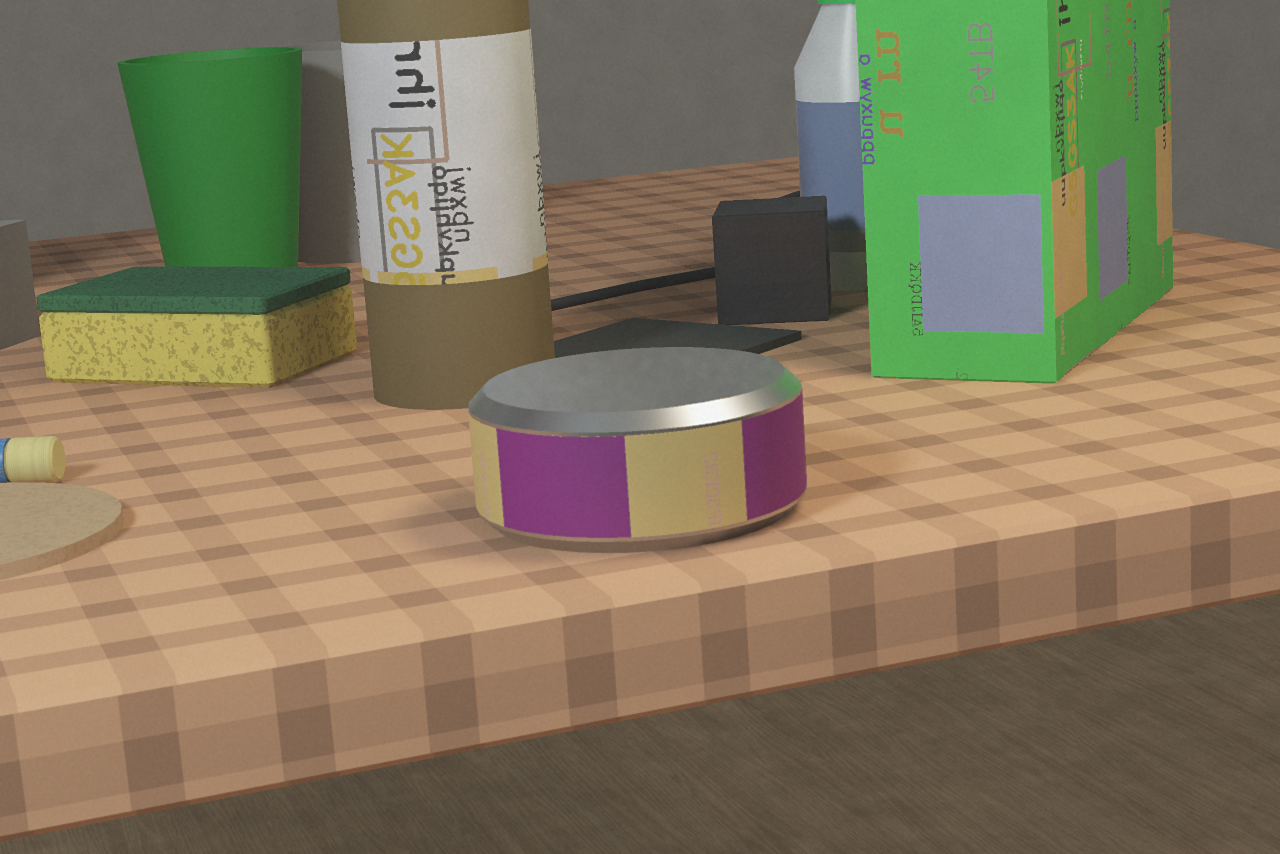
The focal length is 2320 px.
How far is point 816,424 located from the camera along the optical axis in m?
0.68

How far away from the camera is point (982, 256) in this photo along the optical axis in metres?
0.71

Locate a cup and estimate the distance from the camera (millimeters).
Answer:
(220, 153), 954 millimeters

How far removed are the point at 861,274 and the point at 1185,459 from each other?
292mm

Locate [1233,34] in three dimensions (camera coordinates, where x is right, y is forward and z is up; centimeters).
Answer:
(114.4, 446.2, 75.6)

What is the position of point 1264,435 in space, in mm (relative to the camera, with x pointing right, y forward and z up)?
(170, 631, -2)

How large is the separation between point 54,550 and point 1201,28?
4.14m

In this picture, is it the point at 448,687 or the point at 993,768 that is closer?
the point at 448,687

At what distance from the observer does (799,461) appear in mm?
580

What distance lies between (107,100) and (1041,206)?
3.69 m

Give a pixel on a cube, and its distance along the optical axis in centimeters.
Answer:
(772, 260), 83.1 centimeters

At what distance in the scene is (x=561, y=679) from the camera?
1.715ft

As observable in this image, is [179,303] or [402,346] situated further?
[179,303]

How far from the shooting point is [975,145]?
702mm

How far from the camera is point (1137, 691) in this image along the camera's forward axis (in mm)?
2543

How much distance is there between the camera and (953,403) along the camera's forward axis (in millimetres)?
693

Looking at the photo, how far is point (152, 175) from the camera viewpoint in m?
0.97

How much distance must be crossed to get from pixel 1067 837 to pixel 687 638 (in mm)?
1723

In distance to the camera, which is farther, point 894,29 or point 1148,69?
point 1148,69
